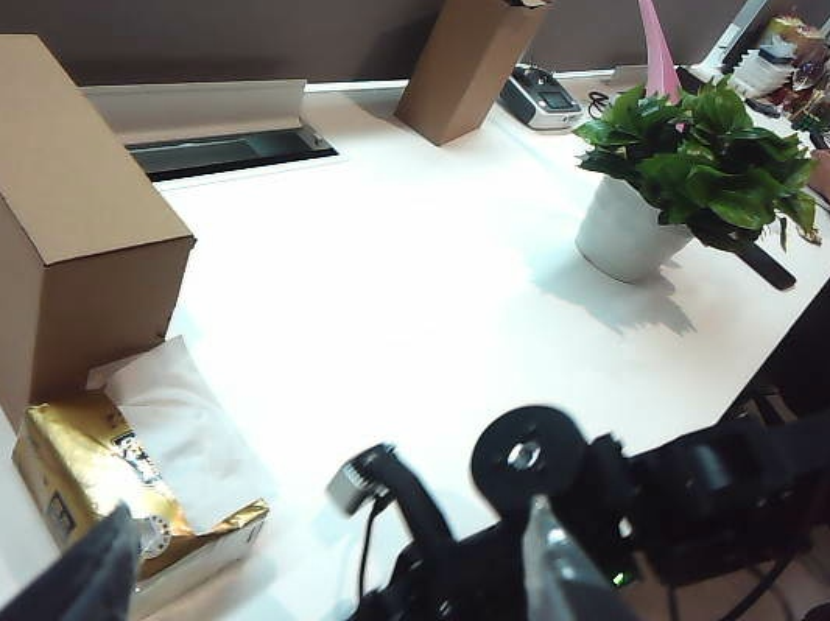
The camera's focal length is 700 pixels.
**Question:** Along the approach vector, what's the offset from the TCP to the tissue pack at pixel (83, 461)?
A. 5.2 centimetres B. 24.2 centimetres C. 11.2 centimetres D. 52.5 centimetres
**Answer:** B

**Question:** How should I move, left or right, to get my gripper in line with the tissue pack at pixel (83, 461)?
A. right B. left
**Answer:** B

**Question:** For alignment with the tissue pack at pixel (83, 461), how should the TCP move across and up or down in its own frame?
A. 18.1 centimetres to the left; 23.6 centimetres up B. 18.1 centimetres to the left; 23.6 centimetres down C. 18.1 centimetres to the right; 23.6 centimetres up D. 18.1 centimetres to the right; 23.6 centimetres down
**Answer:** B

